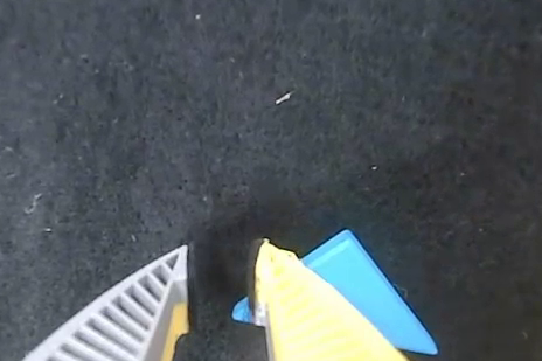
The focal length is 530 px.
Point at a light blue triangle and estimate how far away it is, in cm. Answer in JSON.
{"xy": [362, 287], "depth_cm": 12.4}
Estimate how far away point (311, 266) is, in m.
0.125
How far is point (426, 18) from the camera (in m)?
0.122
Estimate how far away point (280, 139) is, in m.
0.126
